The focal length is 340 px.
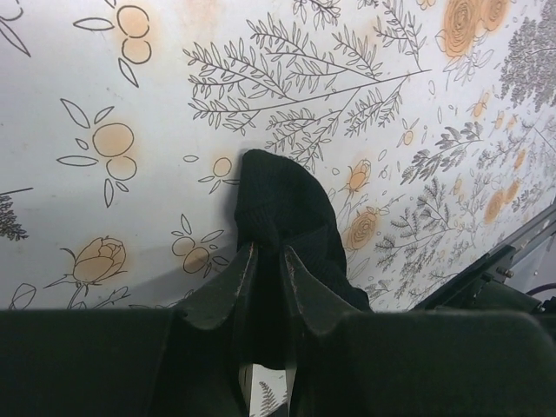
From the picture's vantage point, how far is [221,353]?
5.1 centimetres

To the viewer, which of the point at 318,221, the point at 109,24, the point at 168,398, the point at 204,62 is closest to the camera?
the point at 168,398

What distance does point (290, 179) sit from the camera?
6.00 inches

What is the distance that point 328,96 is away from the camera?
6.36 inches

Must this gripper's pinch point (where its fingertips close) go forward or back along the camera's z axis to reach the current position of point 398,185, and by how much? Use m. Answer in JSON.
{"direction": "forward", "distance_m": 0.076}

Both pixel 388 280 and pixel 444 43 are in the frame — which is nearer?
pixel 444 43

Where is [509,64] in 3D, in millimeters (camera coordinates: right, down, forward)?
(186, -114, 262)

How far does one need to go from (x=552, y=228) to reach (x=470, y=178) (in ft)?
1.312

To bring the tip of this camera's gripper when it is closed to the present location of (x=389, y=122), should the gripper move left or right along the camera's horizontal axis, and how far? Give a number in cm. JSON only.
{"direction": "right", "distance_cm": 7.0}

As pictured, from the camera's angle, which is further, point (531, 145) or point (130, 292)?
point (531, 145)

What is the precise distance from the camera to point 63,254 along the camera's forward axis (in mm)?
114

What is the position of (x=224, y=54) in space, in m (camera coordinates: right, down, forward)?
(-0.017, -0.057, 0.124)

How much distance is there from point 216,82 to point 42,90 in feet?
0.182

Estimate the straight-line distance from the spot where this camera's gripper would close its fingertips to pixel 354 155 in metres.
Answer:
0.078

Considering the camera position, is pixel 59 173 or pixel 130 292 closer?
pixel 59 173

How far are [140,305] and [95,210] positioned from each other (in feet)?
0.150

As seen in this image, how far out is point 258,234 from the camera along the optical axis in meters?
0.141

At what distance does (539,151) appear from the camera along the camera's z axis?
0.380 m

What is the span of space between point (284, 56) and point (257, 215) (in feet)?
0.218

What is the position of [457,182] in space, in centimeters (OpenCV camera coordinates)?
(15.3, -2.4, 27.8)

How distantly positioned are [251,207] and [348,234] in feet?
0.298

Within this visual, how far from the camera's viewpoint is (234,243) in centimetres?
15.8

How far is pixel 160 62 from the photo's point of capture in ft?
0.366

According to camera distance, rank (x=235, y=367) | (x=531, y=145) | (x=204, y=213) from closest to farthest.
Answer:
(x=235, y=367) < (x=204, y=213) < (x=531, y=145)

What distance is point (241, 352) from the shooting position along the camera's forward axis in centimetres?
8.0

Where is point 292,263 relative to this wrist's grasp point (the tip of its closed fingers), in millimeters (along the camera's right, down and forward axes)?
(9, 0, -33)
